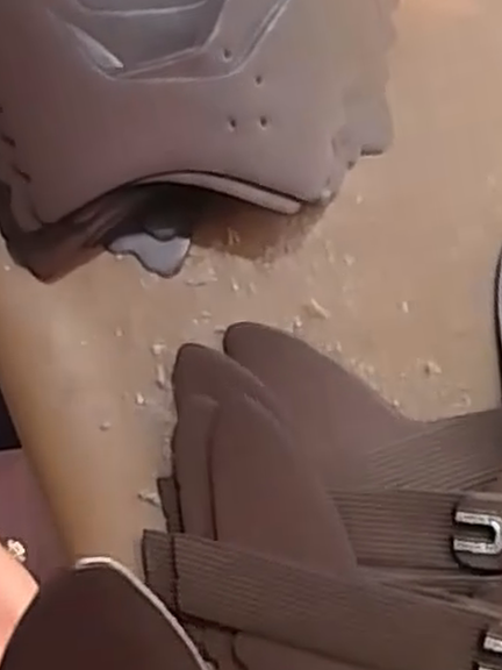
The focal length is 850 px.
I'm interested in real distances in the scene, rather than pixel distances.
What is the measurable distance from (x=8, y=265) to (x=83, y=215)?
4.7cm

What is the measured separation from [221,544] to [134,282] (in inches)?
5.21

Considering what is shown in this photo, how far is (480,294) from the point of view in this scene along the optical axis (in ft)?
1.438

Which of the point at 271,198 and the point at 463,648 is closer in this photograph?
the point at 463,648

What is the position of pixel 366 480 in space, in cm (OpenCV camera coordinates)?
(4.9, 6.3, 38.6)

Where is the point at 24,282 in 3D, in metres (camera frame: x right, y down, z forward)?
(-0.112, -0.026, 0.409)

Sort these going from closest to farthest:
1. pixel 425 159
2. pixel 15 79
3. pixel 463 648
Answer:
1. pixel 463 648
2. pixel 15 79
3. pixel 425 159

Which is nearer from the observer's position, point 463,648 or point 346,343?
point 463,648

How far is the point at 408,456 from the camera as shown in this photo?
39.1cm

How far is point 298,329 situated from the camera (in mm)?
419

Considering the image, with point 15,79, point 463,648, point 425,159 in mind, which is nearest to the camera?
point 463,648

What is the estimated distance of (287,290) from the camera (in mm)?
423

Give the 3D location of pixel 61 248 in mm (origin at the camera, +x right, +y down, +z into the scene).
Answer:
(-94, -43, 408)

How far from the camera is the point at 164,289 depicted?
1.371 ft

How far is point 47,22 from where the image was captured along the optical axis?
0.404 metres

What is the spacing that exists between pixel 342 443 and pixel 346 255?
9.7 cm

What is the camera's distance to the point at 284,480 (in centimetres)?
38.1

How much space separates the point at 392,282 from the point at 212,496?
0.141m

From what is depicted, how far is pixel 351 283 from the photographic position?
0.429 metres

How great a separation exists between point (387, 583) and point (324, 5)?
0.277 m

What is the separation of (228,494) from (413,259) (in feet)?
0.504

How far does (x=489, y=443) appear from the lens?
390 mm
